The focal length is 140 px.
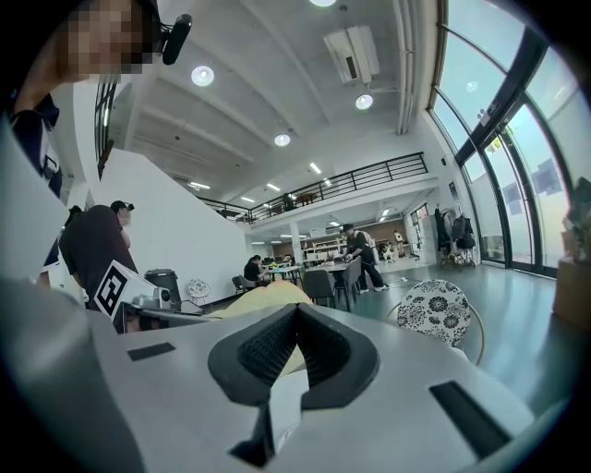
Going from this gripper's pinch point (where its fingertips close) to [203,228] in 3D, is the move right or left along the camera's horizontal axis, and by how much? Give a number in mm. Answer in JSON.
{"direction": "left", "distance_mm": 2344}

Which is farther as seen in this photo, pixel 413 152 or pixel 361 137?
pixel 361 137

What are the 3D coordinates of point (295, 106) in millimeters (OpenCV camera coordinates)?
(-73, -4111, 3514)

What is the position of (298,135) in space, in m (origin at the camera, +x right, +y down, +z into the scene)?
(0.054, -3.818, 4.650)

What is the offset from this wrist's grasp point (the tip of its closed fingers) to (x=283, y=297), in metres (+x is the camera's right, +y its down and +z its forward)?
(-0.009, 0.023, 0.054)

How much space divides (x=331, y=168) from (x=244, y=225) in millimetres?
4259

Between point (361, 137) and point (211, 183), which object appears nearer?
point (361, 137)

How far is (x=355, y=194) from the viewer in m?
4.208

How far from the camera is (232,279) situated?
3176 mm

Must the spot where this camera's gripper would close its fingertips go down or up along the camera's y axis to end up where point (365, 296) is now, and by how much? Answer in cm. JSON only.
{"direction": "down", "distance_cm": 114.4}

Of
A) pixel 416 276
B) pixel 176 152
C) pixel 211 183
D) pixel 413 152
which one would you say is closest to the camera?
pixel 416 276

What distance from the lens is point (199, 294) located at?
239.2cm

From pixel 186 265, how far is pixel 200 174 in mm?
4966

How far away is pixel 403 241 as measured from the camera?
19.212 feet

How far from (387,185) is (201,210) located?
5.357 m

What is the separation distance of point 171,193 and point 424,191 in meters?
7.244

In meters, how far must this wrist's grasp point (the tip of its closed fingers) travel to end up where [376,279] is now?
3.042

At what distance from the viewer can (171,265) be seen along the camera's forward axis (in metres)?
2.155

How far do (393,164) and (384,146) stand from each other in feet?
2.610

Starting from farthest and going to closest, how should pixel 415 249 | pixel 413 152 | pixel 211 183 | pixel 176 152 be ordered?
1. pixel 211 183
2. pixel 415 249
3. pixel 176 152
4. pixel 413 152

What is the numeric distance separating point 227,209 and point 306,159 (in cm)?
391.2

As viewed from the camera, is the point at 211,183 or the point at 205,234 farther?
the point at 211,183

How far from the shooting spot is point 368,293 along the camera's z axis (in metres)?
2.568

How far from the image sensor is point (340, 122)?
4.107 metres

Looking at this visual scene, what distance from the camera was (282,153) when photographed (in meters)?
5.024

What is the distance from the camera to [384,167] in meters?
3.925

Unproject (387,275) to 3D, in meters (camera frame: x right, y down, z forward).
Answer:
(2.542, 1.138, 3.463)
